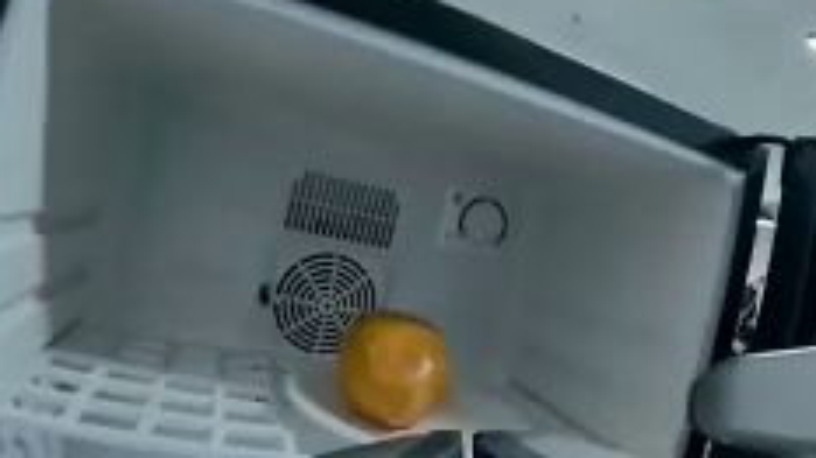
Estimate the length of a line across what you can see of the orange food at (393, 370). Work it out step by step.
Physical size ≈ 6.3 cm
Edges: (334, 370), (450, 370)
Size in pixels = 450 - 334 = 116 px
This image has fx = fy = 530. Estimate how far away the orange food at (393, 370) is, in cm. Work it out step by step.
Depth = focal length · physical size / size in pixels = 530 · 6.3 / 116 = 28.8 cm
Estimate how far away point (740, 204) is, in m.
0.287
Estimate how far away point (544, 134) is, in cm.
28.9
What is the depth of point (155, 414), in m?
0.228
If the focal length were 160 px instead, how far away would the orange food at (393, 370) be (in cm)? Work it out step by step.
Depth = focal length · physical size / size in pixels = 160 · 6.3 / 116 = 8.7 cm
